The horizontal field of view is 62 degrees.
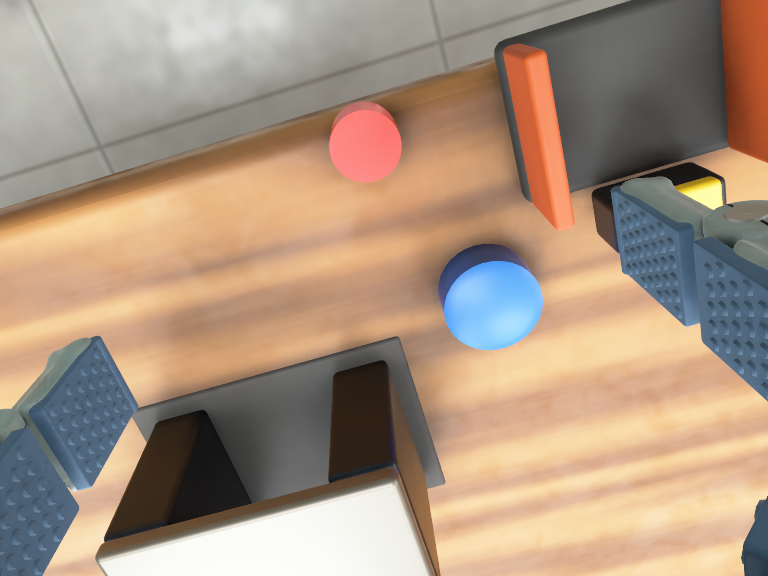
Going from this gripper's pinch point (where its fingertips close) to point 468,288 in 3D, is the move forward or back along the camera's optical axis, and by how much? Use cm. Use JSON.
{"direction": "forward", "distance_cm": 17.8}

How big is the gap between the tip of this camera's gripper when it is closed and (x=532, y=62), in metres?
0.16

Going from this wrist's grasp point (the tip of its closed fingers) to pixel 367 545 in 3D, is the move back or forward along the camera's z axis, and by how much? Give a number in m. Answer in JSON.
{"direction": "forward", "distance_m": 0.143}

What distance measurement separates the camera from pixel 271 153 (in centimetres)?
34.4

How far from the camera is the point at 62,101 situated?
41.18 inches

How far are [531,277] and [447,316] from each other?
5.1 cm

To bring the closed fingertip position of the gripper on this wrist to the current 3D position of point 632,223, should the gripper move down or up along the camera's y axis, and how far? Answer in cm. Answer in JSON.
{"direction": "up", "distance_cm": 1.9}

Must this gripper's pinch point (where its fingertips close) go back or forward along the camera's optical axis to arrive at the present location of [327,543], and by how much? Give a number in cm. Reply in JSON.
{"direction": "forward", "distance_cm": 14.1}

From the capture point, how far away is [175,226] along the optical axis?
0.36 metres

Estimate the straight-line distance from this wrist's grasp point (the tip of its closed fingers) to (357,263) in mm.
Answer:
202

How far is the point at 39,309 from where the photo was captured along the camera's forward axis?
0.37 m

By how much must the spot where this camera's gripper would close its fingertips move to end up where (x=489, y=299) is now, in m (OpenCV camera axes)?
(0.065, 0.003, 0.181)

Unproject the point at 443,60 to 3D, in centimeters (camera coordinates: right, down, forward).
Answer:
(9.8, -37.6, 104.9)

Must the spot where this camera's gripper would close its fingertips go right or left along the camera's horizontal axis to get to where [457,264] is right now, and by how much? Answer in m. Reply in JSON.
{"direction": "right", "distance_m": 0.048}

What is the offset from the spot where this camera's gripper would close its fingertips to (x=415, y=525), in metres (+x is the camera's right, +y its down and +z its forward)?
(0.022, 0.114, 0.143)

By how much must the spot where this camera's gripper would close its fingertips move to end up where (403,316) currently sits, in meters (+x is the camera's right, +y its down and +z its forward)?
(0.018, 0.014, 0.217)

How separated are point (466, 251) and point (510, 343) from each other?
5.9 cm

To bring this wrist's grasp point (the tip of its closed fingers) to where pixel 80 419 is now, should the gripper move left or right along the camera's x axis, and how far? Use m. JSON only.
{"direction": "left", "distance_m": 0.067}

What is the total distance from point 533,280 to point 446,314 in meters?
0.05

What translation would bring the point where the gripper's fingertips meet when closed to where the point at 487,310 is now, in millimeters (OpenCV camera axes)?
(64, 9, 184)
